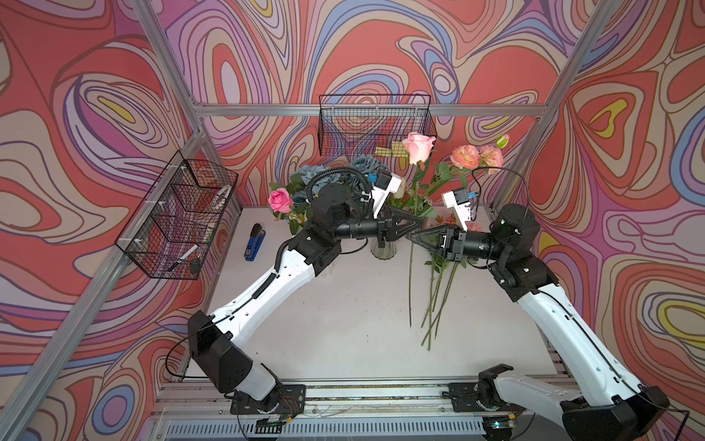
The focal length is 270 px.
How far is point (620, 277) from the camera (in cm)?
68.0
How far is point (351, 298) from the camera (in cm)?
94.6
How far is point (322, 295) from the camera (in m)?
0.96
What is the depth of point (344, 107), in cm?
89.0
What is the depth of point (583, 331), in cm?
43.2
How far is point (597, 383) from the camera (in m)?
0.40
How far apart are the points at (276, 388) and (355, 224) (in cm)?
45.2
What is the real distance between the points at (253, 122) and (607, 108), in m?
1.06
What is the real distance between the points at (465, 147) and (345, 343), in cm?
67.5
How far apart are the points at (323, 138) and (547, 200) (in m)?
0.80
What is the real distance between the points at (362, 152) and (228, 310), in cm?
81.3
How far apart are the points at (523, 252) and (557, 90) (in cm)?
68.1
